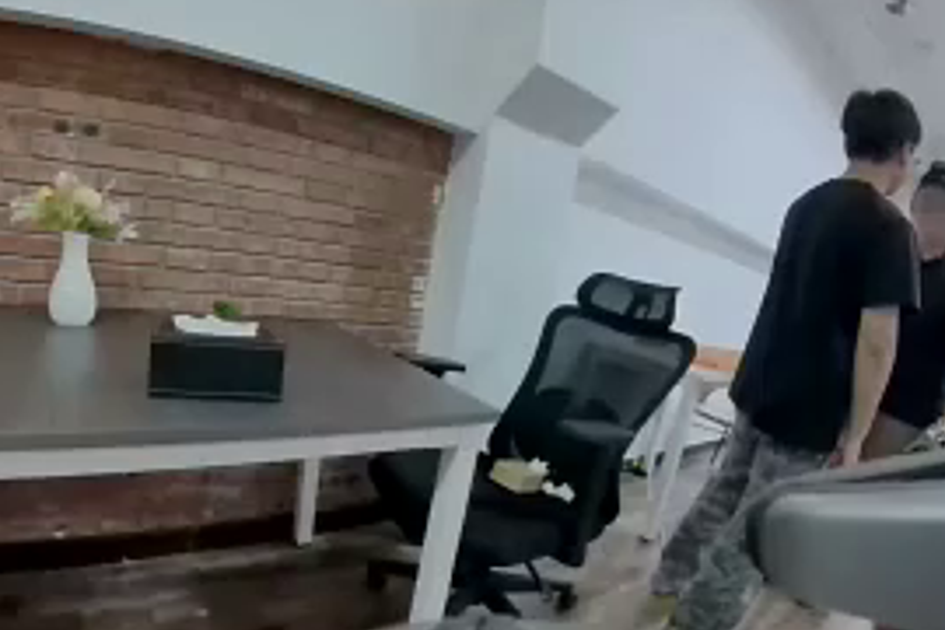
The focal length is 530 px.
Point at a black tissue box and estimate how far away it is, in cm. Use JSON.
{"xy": [222, 369], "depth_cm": 76.7}
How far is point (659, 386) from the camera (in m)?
1.426
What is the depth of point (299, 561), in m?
1.582
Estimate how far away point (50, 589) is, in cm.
115.2
